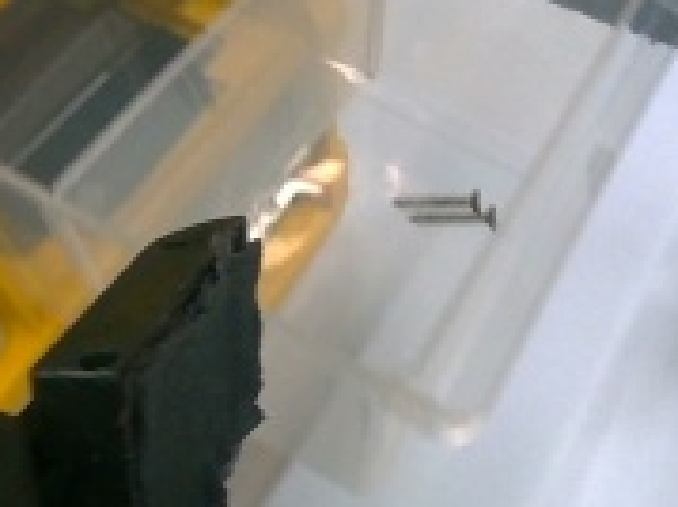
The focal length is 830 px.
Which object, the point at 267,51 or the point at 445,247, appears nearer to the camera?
the point at 267,51

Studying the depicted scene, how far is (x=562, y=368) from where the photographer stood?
13.08 inches

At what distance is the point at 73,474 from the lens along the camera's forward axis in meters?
0.07

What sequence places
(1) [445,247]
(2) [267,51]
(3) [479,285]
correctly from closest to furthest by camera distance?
1. (3) [479,285]
2. (2) [267,51]
3. (1) [445,247]

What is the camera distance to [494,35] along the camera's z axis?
21.6 centimetres

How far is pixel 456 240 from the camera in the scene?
365mm

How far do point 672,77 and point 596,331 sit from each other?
0.16 m

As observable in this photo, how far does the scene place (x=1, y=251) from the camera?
17.6cm

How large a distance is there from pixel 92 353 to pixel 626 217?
0.33 m

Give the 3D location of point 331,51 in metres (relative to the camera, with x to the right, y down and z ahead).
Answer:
(-0.002, -0.054, 0.219)

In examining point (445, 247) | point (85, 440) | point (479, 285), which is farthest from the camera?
point (445, 247)

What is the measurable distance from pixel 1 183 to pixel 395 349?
219 millimetres

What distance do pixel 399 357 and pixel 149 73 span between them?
149 millimetres

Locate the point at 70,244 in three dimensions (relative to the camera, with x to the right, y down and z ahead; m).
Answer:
(-0.047, -0.002, 0.151)

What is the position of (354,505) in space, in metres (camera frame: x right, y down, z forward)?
(0.006, 0.094, 0.308)

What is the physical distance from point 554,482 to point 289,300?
131 millimetres

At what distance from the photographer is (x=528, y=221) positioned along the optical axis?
0.14 meters

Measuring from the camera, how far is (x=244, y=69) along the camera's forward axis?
7.16 inches

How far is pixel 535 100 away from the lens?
0.731 feet

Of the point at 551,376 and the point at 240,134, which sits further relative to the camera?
the point at 551,376

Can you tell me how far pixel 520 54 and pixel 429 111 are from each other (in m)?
0.04

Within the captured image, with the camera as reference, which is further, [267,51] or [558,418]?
[558,418]

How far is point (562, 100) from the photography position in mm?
217
